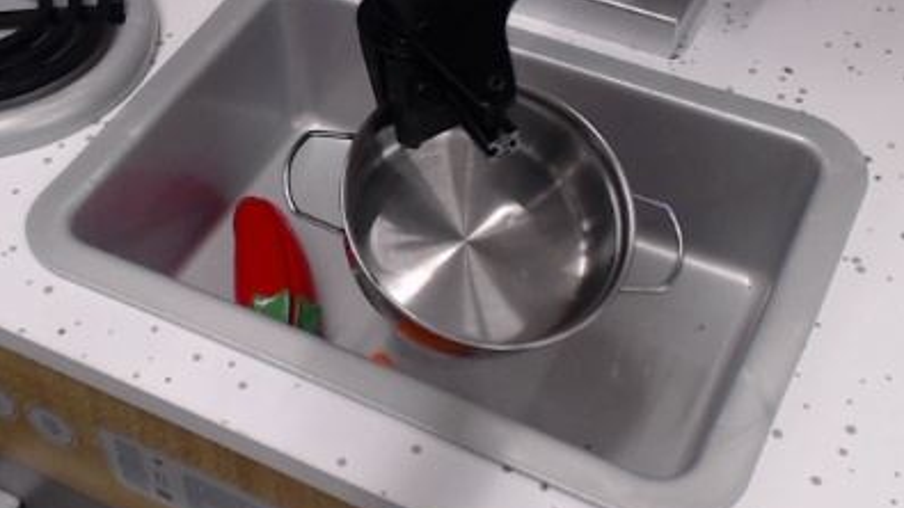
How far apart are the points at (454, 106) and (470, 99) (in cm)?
0.9
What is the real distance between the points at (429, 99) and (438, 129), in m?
0.033
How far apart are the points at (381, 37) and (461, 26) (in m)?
0.038
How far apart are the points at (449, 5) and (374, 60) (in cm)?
4.6
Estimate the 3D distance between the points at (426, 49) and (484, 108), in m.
0.026
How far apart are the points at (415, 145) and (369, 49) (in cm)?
3.6
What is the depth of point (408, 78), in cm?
43.4
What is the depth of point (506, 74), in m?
0.410
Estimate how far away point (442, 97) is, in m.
0.446
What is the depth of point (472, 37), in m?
0.419
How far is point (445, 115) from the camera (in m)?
0.470
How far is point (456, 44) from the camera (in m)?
0.418
